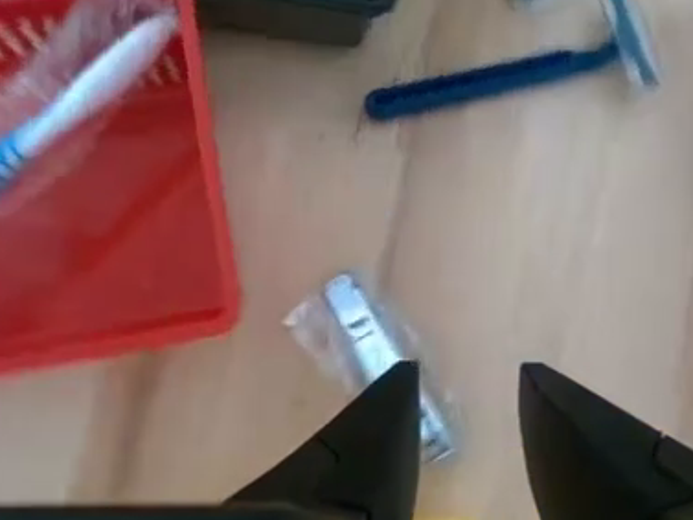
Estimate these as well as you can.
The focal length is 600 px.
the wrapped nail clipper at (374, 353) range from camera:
219 mm
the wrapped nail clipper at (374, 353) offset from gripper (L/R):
left: 27 mm
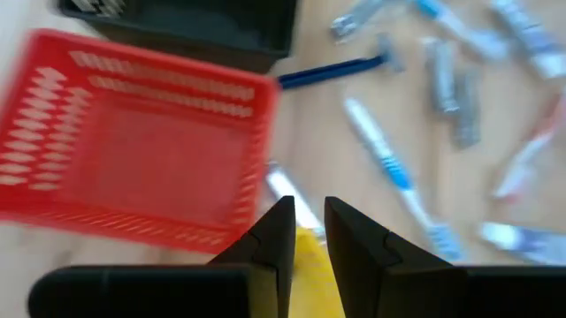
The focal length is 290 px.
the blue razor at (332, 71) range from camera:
253 mm
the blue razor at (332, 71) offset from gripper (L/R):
right: 31 mm
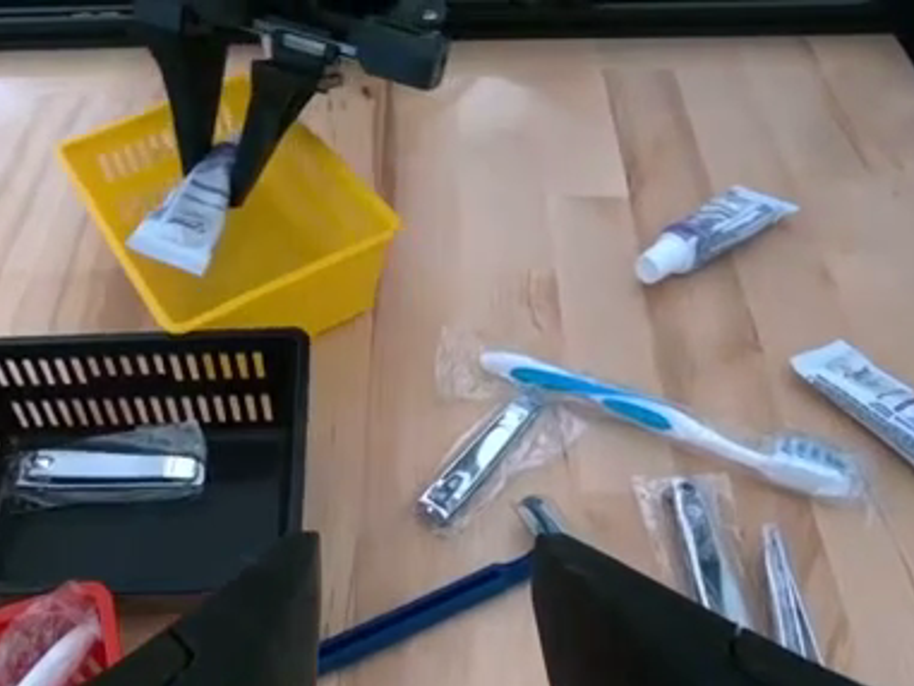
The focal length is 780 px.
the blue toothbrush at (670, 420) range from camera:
327 mm
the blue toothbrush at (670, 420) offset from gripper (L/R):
right: 119 mm
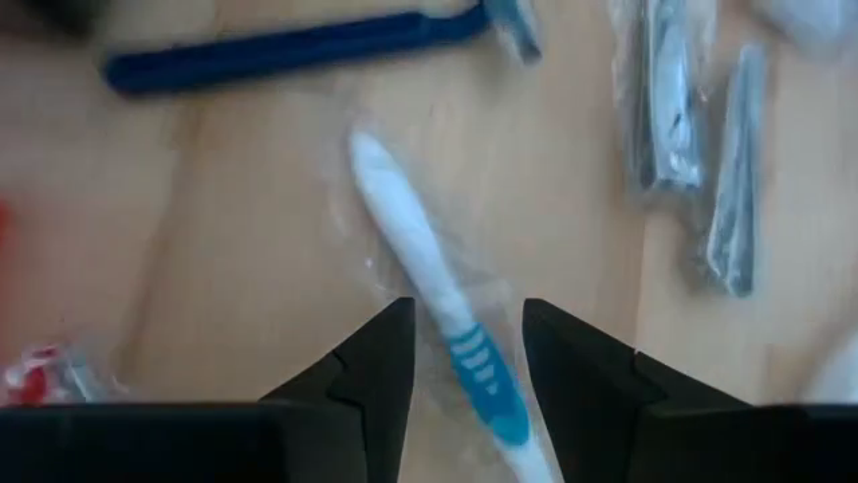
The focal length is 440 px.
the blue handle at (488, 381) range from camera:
110 mm
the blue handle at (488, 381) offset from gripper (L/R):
right: 4 mm
